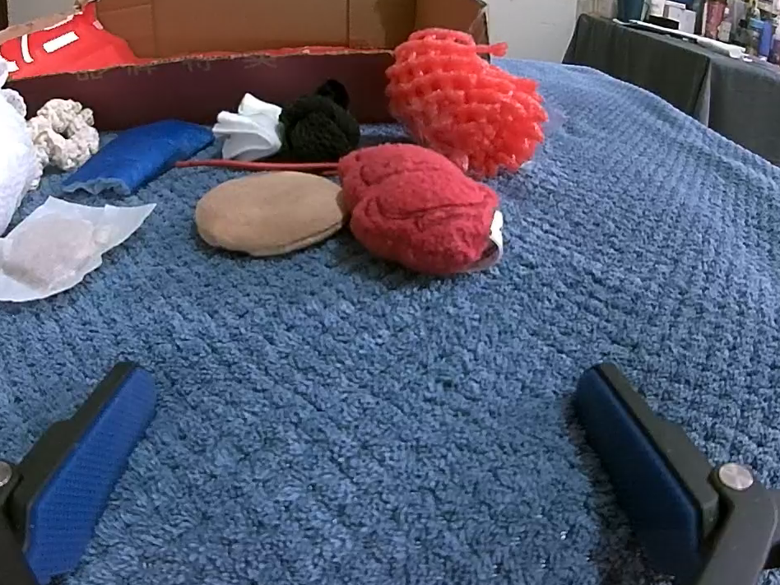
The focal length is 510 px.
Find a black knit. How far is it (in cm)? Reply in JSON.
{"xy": [318, 128], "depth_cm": 20.8}
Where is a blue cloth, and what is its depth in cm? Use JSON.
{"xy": [141, 165], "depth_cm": 20.7}
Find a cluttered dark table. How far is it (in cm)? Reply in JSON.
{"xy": [775, 99], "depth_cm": 71.5}
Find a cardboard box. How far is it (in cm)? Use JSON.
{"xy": [265, 1], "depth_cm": 47.3}
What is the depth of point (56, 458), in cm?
6.5
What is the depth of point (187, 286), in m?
0.142
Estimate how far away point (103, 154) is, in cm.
22.3
